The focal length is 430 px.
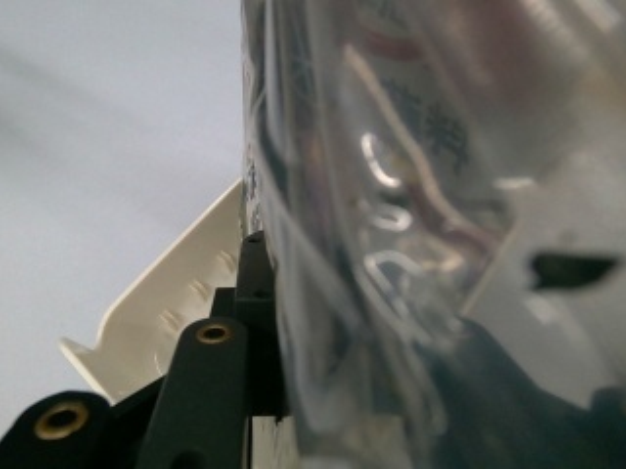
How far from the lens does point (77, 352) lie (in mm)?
239

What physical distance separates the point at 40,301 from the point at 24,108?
0.223 m

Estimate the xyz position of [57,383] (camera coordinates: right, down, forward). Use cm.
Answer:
(-15.7, 9.2, 24.7)

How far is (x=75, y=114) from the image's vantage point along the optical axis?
14.81 inches

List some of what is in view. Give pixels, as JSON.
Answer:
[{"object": "bag", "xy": [405, 196]}]

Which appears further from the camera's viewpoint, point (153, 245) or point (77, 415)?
point (153, 245)

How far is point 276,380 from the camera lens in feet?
0.249

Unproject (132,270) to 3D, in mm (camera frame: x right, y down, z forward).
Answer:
(-126, 25, 285)

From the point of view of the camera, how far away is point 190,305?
10.03 inches

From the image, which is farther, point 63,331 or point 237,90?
point 237,90

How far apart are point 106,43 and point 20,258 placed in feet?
0.846

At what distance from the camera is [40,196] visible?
327 millimetres

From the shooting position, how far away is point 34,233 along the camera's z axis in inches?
12.13

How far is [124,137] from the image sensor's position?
0.355 meters

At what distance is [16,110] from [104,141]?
0.120 metres

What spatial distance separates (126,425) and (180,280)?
0.189m

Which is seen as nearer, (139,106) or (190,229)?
(190,229)

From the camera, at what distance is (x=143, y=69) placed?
402 millimetres
